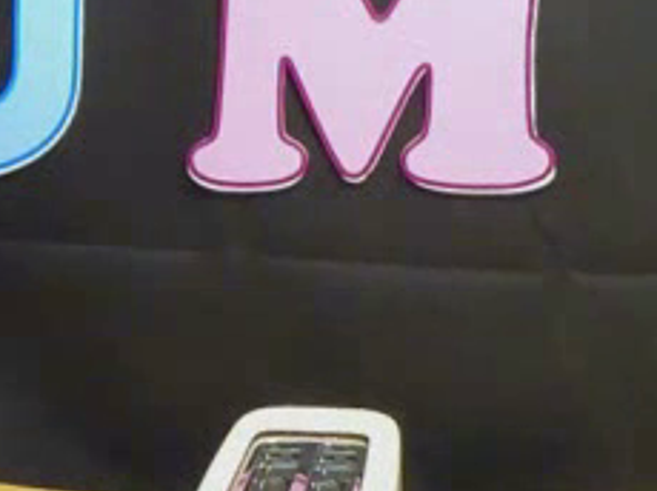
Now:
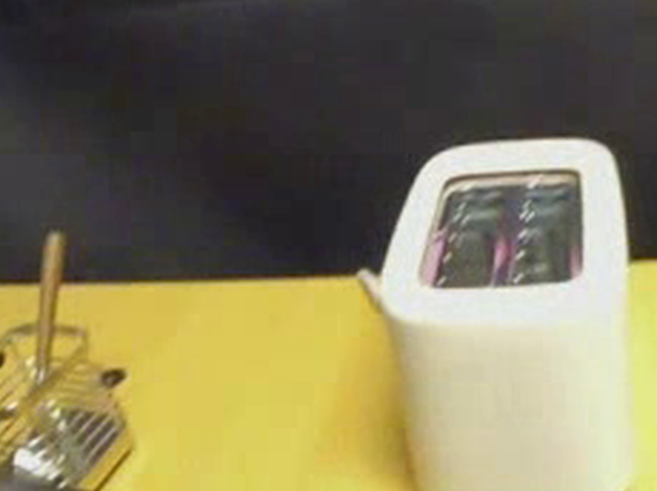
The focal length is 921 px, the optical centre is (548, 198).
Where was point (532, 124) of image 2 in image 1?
[337, 389]
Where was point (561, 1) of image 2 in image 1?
[377, 283]
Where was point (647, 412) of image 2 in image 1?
out of view
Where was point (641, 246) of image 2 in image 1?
out of view
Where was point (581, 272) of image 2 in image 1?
out of view
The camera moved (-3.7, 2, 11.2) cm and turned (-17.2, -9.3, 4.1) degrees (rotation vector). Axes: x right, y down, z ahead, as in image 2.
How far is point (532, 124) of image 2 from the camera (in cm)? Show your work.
Same point in image 1: (337, 389)
Lens distortion: too large to triangulate
Depth ≈ 83.4 cm
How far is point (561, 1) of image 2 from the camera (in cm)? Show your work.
Same point in image 1: (377, 283)
Lens distortion: too large to triangulate
Depth ≈ 78.7 cm
